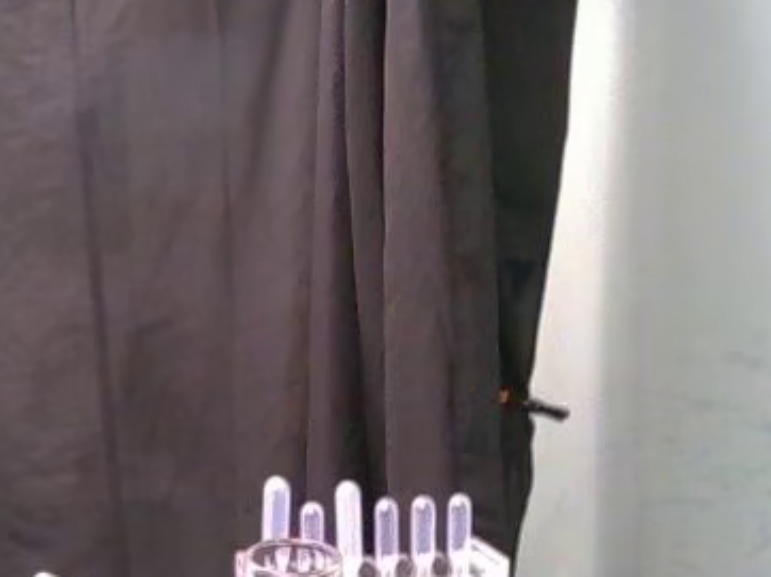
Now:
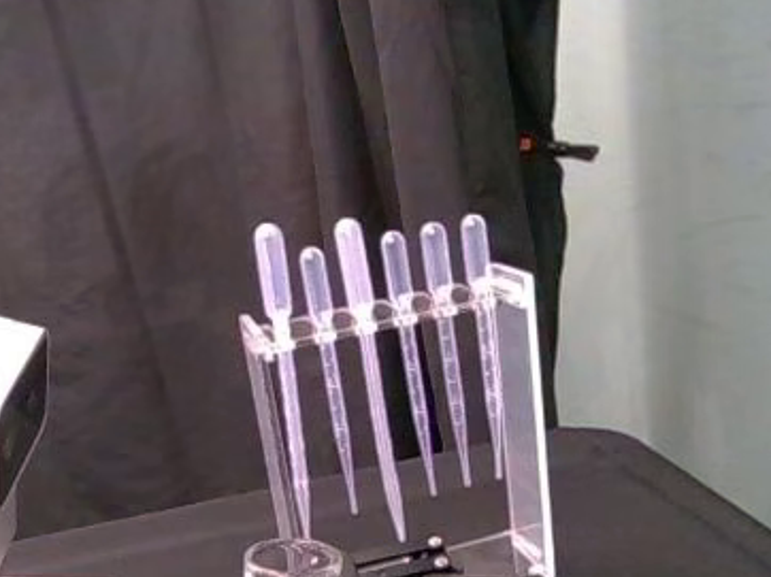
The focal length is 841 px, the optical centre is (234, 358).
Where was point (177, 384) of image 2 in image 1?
[140, 566]
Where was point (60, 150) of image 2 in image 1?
[72, 325]
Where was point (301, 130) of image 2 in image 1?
[301, 351]
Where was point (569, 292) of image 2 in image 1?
[529, 534]
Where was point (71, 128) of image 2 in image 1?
[86, 308]
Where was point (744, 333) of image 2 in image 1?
out of view
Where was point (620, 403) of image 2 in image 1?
out of view
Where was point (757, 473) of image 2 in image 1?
out of view
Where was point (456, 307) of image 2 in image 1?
out of view
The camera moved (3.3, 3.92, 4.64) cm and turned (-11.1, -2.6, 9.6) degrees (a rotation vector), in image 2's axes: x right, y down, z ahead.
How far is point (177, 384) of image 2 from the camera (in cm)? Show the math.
Same point in image 1: (140, 566)
Lens distortion: small
With the camera's turn undone = (140, 566) rotated by (11.1, 2.6, -9.6) degrees = (202, 408)
Shift in x = 202 - 177 = 25 px
Pixels from centre = 202 - 234 = -32 px
Depth = (focal length * move right - pixels from centre * move ahead) / shift = (841 * 3.3 - (-32) * 4.64) / 25 = (2775.3 - (-148.48)) / 25 = 2923.78 / 25 = 117.0 cm
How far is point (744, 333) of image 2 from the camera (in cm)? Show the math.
Same point in image 1: out of view, so can't triangulate
Estimated depth ≈ 94.7 cm
